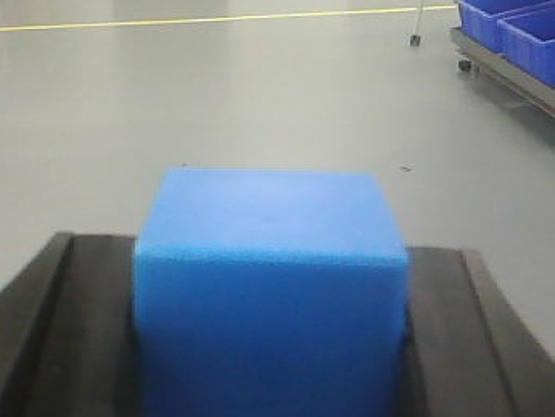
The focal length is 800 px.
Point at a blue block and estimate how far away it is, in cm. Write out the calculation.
Position in the image: (271, 274)
Opposite edges: (135, 325), (403, 334)
Size in pixels = √((403 − 135)² + (334 − 325)²) = 268 px
Physical size ≈ 3.1 cm
Depth = focal length × physical size ÷ size in pixels = 800 × 3.1 ÷ 268 = 9.3 cm
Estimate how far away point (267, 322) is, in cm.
9.5
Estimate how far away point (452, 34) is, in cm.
327.1
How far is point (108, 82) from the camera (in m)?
3.455
